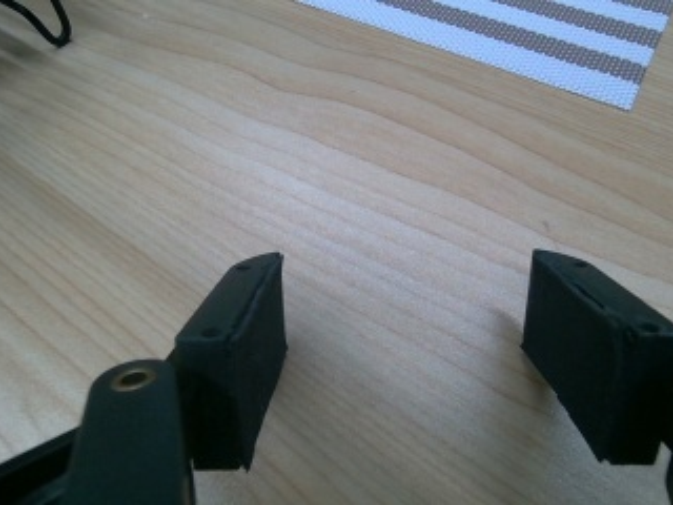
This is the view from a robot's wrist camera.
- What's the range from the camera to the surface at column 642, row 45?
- 0.156 metres
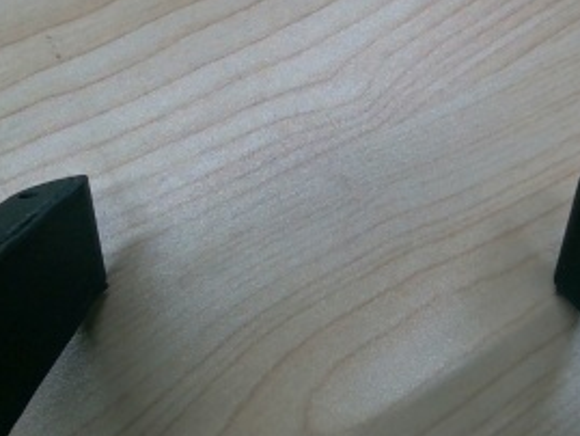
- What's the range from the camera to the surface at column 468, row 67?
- 0.118 metres
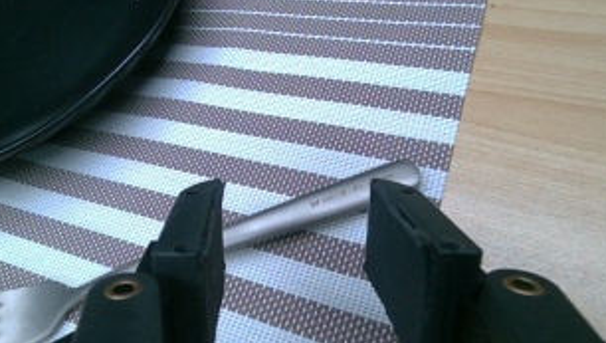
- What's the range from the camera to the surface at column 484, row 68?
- 0.174 metres
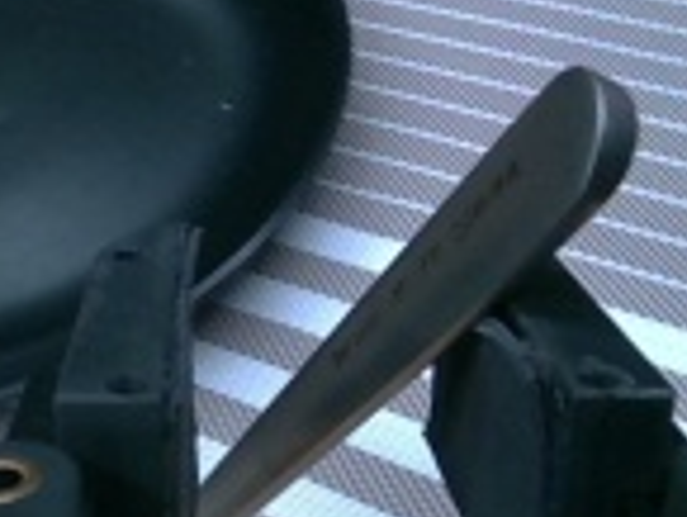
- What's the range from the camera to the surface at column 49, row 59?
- 0.301 metres
